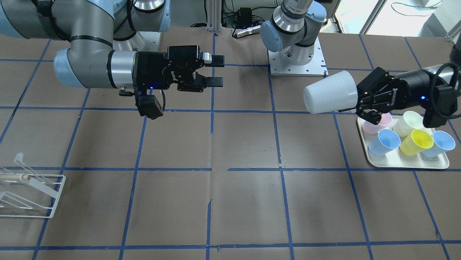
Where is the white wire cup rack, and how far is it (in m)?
(24, 193), 0.780 m
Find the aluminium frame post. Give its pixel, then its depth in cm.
(213, 7), 109.2 cm
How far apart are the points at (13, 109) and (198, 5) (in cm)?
187.4
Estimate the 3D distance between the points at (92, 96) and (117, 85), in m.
0.575
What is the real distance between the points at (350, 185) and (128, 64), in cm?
76.2
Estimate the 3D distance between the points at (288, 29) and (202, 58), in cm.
51.8
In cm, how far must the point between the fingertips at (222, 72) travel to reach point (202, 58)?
7.0
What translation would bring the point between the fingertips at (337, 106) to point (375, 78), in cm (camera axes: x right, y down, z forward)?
6.0, -5.0, -3.7
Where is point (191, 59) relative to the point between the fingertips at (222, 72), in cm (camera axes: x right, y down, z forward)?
-5.3, -0.5, -7.4
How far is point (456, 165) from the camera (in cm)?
90.1
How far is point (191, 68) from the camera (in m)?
0.477
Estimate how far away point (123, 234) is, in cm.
73.9
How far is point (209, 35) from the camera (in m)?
1.166
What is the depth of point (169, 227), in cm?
75.5
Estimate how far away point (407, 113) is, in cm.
92.1
